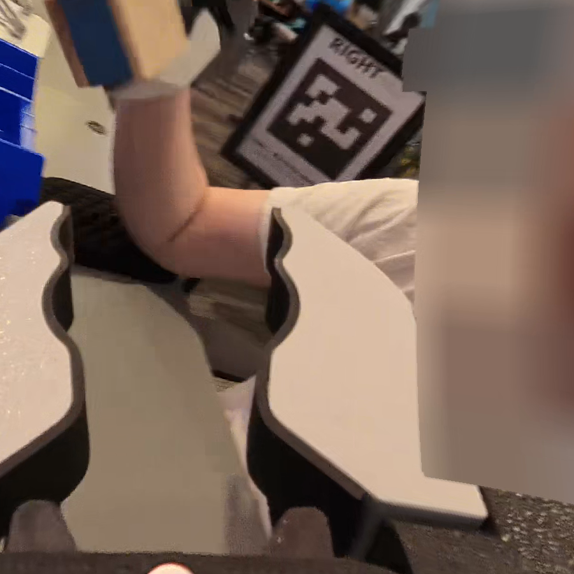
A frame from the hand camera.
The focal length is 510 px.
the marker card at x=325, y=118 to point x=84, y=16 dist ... 73.8 cm
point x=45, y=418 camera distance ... 6.7 cm
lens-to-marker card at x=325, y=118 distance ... 88.2 cm
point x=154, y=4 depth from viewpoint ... 19.3 cm
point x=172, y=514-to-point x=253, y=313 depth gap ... 177.2 cm
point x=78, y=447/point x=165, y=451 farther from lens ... point x=165, y=451
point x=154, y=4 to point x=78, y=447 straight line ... 18.6 cm
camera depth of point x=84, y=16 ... 17.9 cm
